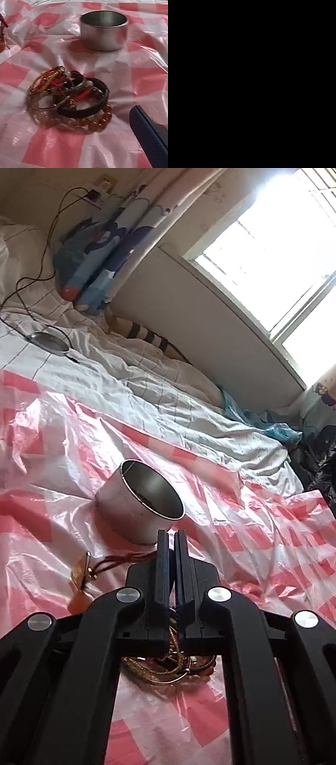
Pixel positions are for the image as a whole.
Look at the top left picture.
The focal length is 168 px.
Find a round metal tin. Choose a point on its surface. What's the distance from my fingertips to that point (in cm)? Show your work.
Where the fingertips would meet: at (62, 108), depth ≈ 12.9 cm
Round metal tin: at (103, 33), depth ≈ 28.8 cm
Forward = object depth - fingertip depth = 28.8 - 12.9 = 15.9 cm
Right of the fingertips ≈ 7.5 cm
Down from the fingertips ≈ -8.7 cm
Distance = sqrt(forward^2 + right^2 + down^2) = sqrt(15.9^2 + 7.5^2 + (-8.7)^2) = 19.6 cm
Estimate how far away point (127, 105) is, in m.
0.193
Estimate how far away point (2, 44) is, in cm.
38.0
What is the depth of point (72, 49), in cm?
32.2
